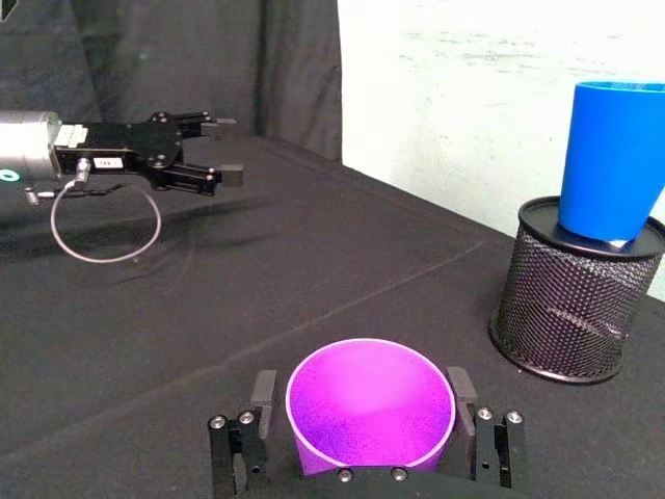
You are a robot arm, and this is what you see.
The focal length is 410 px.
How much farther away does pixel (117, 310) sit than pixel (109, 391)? The range offset of pixel (117, 310) beyond pixel (109, 391) is 74 millimetres.
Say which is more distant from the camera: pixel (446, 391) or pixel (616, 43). Of the two, pixel (446, 391) and pixel (616, 43), the farther is pixel (616, 43).
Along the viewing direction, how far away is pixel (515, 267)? The depth of pixel (515, 267) is 270 millimetres.
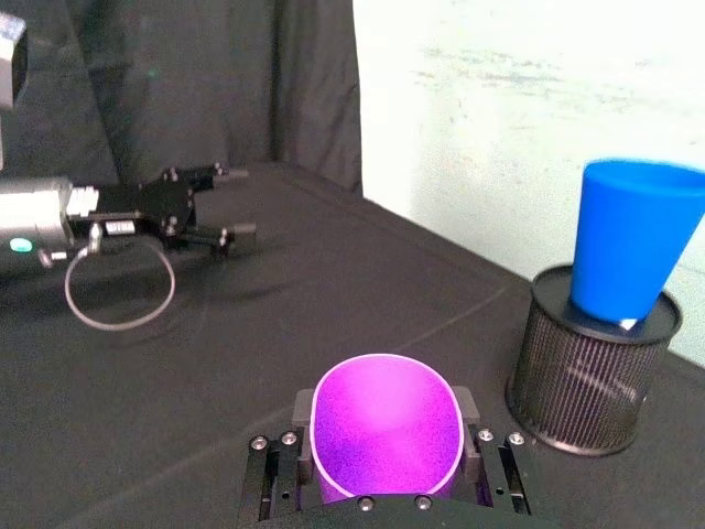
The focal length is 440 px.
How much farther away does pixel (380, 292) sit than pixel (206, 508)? The range offset of pixel (380, 292) beyond pixel (206, 508) is 202 millimetres.
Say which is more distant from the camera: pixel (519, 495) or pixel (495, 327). Of the two, pixel (519, 495) and pixel (495, 327), the farther is pixel (495, 327).
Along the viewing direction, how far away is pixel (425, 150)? The depth of pixel (425, 150) is 959 millimetres.
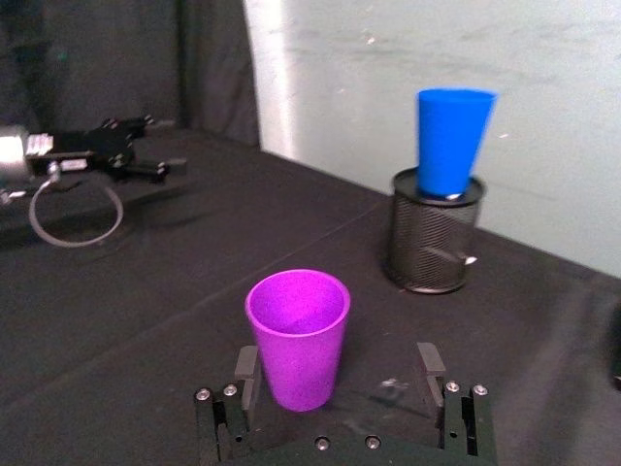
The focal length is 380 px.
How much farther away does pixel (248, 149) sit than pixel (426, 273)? The range offset of pixel (248, 149) beyond pixel (426, 273) is 405 millimetres.
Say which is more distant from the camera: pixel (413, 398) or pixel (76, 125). Of the two, pixel (413, 398) and pixel (76, 125), the farther is pixel (76, 125).
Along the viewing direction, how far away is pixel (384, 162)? The depth of pixel (384, 162) is 900 millimetres.
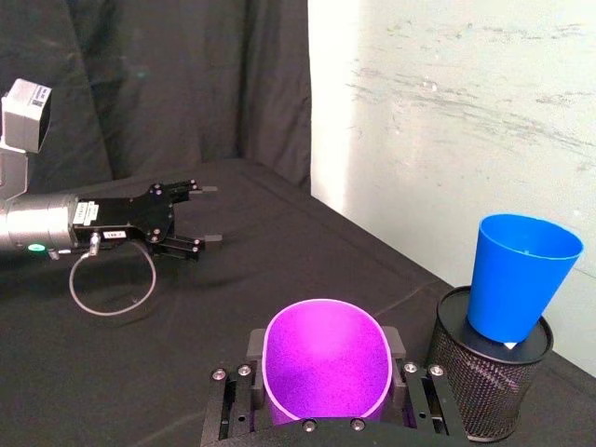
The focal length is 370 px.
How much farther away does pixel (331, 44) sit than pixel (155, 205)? The range offset of pixel (331, 44) beyond pixel (155, 205) is 578 millimetres.
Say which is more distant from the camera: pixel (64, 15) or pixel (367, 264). Of the two, pixel (64, 15) and pixel (367, 264), the farther is pixel (64, 15).
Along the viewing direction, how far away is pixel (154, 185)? The depth of pixel (154, 185) is 428 millimetres.
